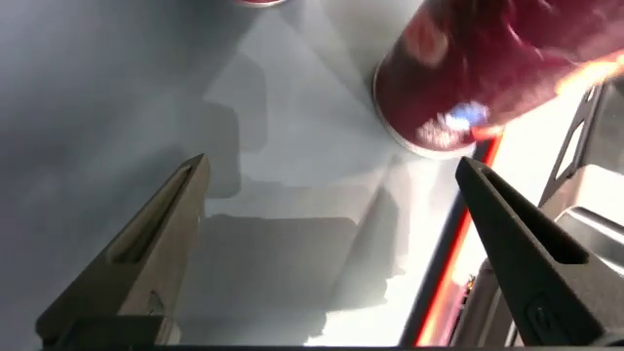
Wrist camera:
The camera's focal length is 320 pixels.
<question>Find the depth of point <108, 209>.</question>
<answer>Approx. 140 mm</answer>
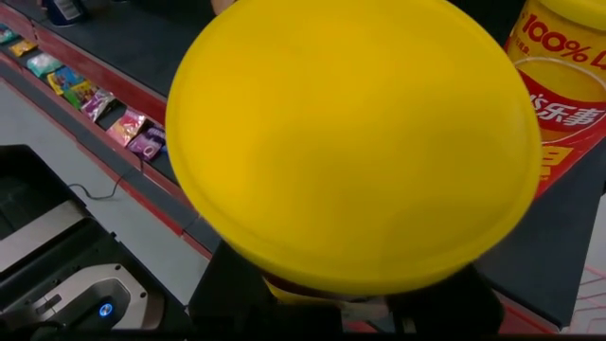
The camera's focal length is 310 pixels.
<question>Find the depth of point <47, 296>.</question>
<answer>Approx. 396 mm</answer>
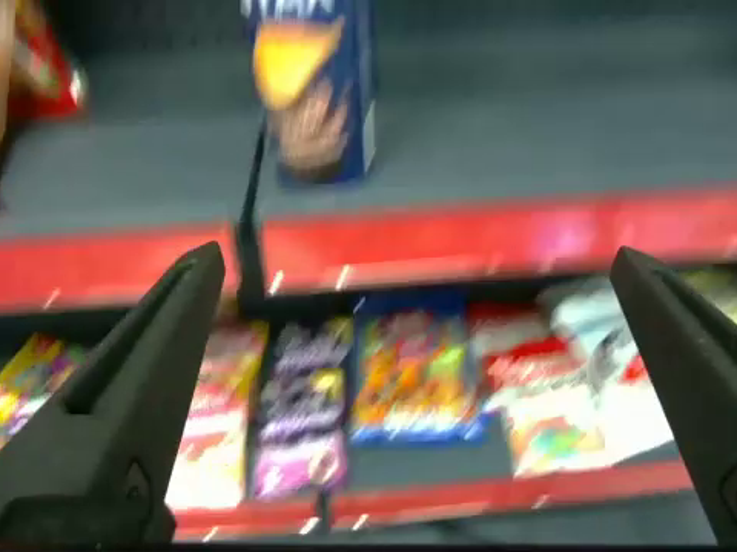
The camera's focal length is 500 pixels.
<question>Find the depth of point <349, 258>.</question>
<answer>Approx. 308 mm</answer>
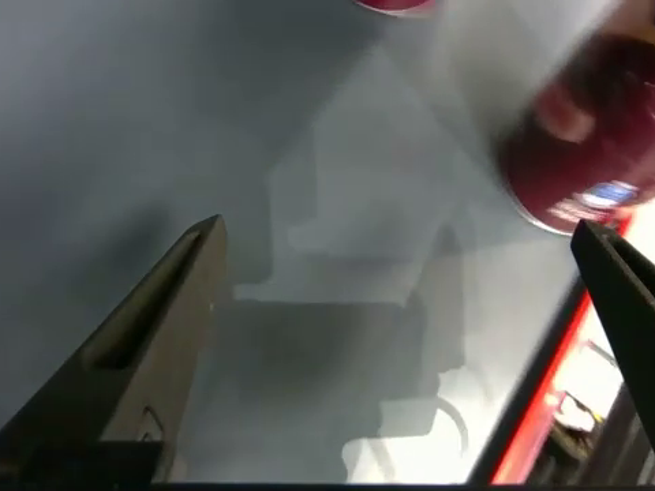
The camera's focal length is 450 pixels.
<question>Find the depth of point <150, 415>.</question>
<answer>Approx. 83 mm</answer>
